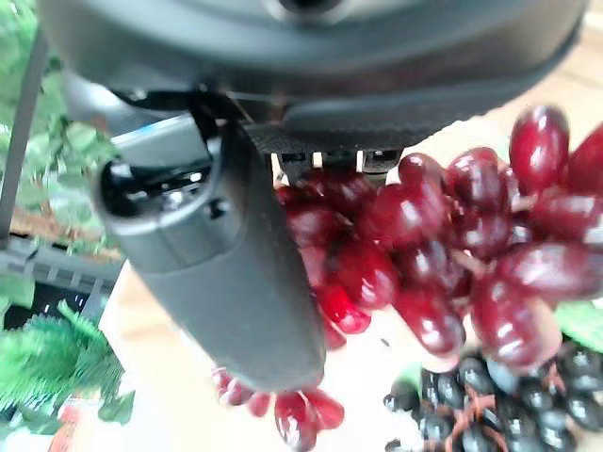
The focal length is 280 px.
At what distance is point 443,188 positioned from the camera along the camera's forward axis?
0.097 m

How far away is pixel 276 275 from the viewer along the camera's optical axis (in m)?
0.066

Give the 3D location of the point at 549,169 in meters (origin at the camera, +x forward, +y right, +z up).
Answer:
(0.085, 0.076, 0.020)

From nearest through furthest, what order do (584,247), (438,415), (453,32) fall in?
1. (453,32)
2. (584,247)
3. (438,415)

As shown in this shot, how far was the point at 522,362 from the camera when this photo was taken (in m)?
0.086

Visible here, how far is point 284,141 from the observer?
0.261 ft

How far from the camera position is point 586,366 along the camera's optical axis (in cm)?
14.8

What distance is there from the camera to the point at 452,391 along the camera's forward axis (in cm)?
19.0

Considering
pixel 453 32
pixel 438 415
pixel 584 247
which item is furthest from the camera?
pixel 438 415

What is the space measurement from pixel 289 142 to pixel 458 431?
0.715 ft

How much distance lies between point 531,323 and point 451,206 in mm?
42

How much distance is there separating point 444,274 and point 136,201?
0.300ft

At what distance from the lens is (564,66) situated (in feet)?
0.452

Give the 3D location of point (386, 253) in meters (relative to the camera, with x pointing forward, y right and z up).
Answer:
(0.099, 0.031, -0.007)

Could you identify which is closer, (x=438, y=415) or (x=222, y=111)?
(x=222, y=111)

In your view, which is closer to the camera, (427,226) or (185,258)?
(185,258)

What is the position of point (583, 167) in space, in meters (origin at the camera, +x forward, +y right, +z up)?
(0.079, 0.081, 0.019)

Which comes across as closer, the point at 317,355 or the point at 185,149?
the point at 185,149

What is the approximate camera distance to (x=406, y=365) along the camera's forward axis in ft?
0.726

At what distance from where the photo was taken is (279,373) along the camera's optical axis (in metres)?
0.091

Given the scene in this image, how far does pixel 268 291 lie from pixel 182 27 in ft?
0.166

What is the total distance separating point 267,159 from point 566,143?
9.3cm

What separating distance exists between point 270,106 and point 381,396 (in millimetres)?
248
